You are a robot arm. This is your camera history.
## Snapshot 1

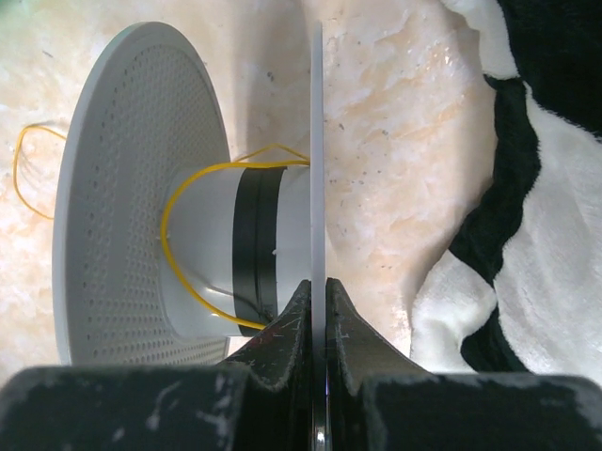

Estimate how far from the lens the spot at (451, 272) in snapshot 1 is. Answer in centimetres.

28.0 cm.

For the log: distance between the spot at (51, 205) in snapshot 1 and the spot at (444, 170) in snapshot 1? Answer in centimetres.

32.2 cm.

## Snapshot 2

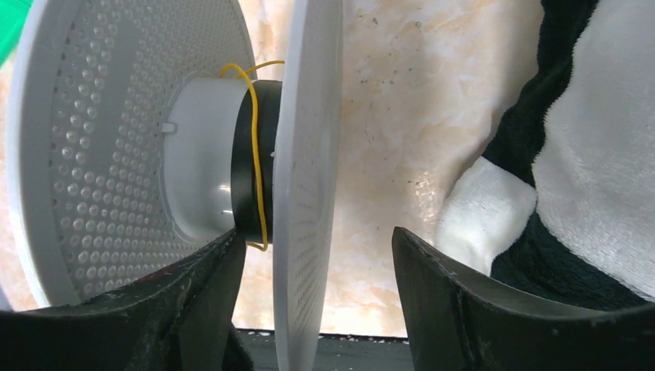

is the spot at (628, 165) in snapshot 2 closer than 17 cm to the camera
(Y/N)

Y.

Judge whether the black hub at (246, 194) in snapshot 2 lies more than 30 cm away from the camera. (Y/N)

N.

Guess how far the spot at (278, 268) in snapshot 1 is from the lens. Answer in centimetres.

16.0 cm.

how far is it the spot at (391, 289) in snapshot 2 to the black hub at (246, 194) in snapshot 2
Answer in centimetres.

19.8 cm.

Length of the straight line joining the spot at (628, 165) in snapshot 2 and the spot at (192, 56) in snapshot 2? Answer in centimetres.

16.8 cm.

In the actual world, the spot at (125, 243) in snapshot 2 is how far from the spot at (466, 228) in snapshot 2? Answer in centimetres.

18.7 cm.

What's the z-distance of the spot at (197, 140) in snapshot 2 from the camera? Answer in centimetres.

13.1 cm.

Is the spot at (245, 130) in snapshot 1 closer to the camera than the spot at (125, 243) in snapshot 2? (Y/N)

N.

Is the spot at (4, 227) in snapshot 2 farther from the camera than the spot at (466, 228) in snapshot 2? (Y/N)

Y.

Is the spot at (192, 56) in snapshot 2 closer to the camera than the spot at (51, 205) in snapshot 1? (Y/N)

Y.

